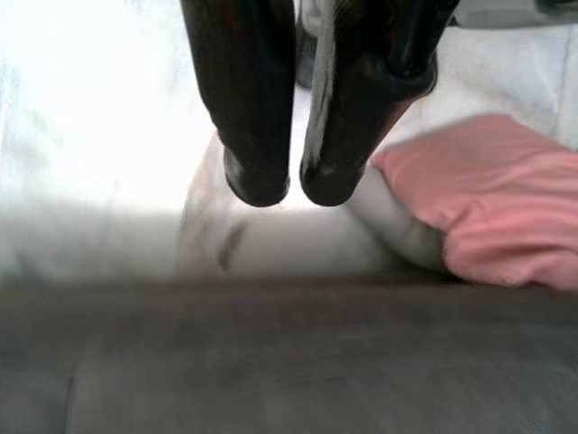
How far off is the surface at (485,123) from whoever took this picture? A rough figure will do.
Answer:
around 60 cm
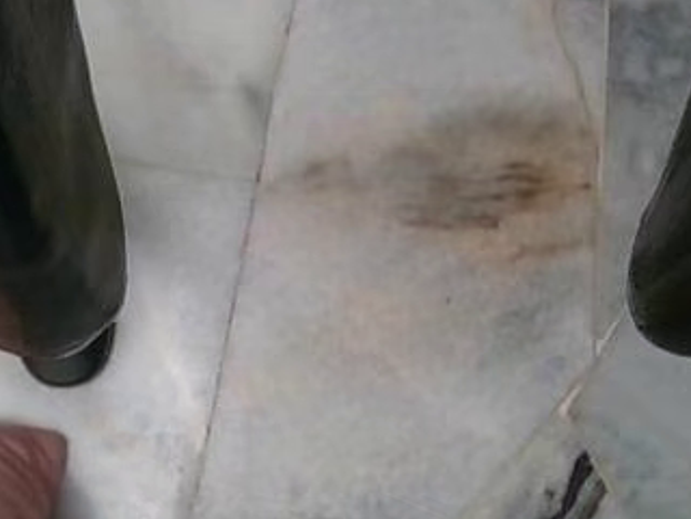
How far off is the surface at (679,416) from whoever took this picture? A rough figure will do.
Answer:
around 65 cm
